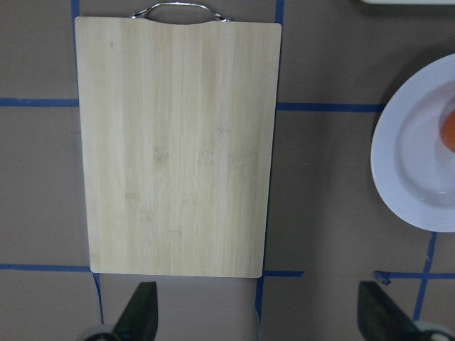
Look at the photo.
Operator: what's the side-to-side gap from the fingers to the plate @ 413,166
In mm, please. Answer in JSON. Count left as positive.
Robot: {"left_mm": -224}
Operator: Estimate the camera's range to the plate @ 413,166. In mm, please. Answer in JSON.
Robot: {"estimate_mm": 428}
